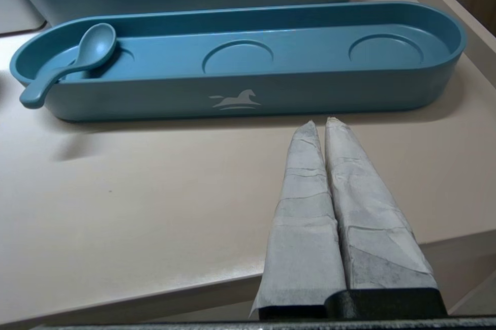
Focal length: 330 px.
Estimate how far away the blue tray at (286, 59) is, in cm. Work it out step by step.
Real size ~ 38.9 cm
Endpoints: (10, 69), (460, 53)
Size in the image = sqrt((460 - 10)**2 + (69 - 53)**2) = 450 px
Distance from the camera = focal length * real size / size in the image = 330 * 38.9 / 450 = 28.5 cm
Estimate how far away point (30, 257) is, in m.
0.228
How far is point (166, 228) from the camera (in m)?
0.236
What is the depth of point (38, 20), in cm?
42.8
